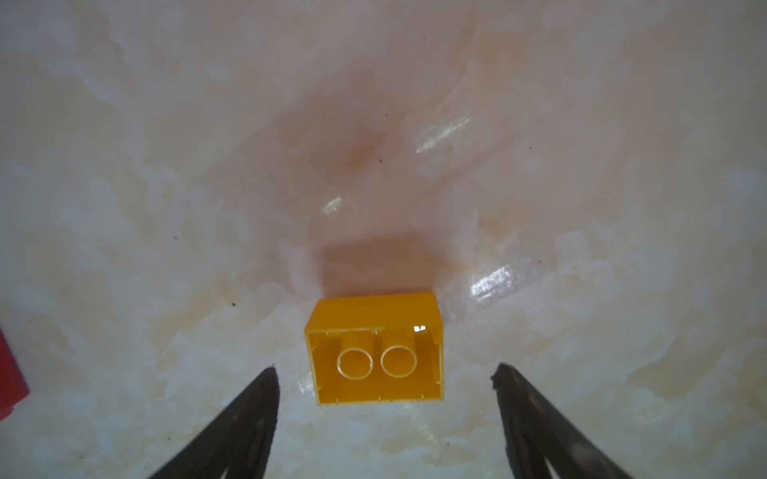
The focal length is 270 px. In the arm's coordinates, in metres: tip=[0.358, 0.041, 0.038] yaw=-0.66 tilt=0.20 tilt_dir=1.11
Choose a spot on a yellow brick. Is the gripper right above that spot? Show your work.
Yellow brick: at (376, 348)
Where the gripper would land: (384, 367)
Error right in the picture ≈ -0.004 m
Error up in the picture ≈ 0.003 m
Picture right, in the arm's axes = (cos(yaw), sin(yaw)) = (cos(-0.66), sin(-0.66)) = (0.790, -0.613)
Picture up, in the arm's axes = (-sin(yaw), cos(yaw)) = (0.613, 0.790)
Move = error right × picture right + error up × picture up = -0.004 × (0.790, -0.613) + 0.003 × (0.613, 0.790) = (-0.001, 0.005) m
New position = tip + move = (0.358, 0.041) + (-0.001, 0.005) = (0.357, 0.046) m
Length of the move = √((-0.001)² + 0.005²) = 0.005 m
Lined up (within 0.02 m)? 0.005 < 0.02, so yes
